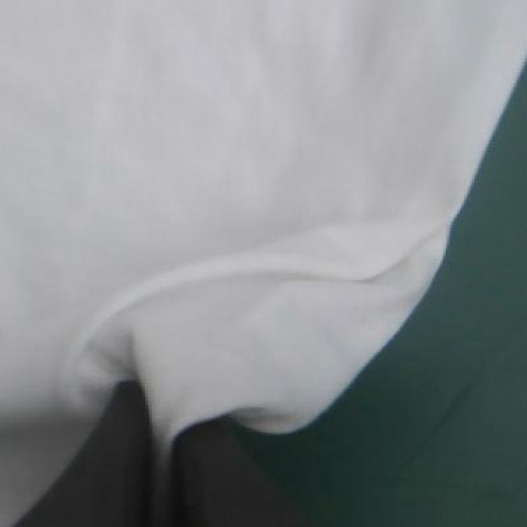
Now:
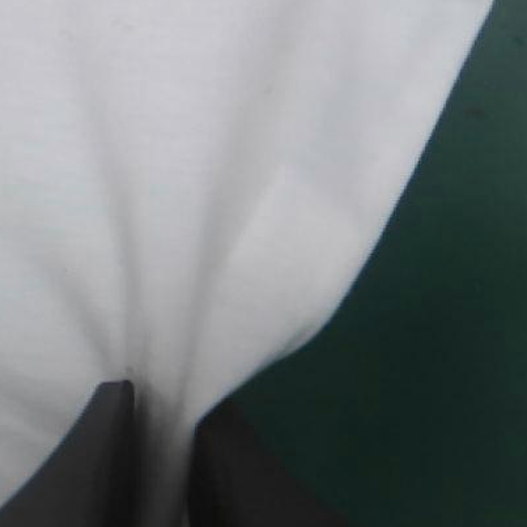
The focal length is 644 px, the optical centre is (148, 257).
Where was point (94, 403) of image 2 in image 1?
on the gripper
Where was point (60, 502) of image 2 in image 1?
on the gripper
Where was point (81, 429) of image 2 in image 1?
on the gripper
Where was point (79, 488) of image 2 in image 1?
on the gripper
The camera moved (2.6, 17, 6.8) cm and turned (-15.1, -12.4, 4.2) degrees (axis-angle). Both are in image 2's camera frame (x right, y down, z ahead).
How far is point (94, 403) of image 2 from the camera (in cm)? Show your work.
In image 1: it moves with the camera, so can't triangulate
Depth ≈ 10.7 cm
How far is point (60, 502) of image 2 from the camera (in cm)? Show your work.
In image 1: it moves with the camera, so can't triangulate
Depth ≈ 7.9 cm
